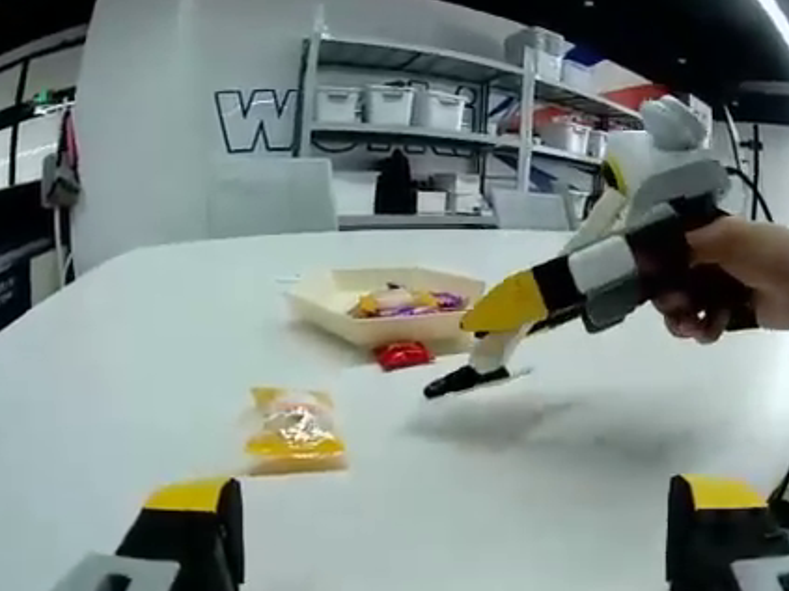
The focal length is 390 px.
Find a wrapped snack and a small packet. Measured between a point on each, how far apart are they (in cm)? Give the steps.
Wrapped snack: pixel (293, 429), depth ~ 19.6 cm
Small packet: pixel (401, 355), depth ~ 31.5 cm
Gap across the image ~ 5.5 cm
Depth gap = 31.5 - 19.6 = 11.9 cm
Total distance = sqrt(gap across the image**2 + depth gap**2) = sqrt(5.5**2 + 11.9**2) = 13.1 cm
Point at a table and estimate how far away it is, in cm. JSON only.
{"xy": [127, 366], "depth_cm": 25.8}
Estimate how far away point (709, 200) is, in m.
0.186
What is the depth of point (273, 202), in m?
1.199
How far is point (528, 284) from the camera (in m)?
0.201
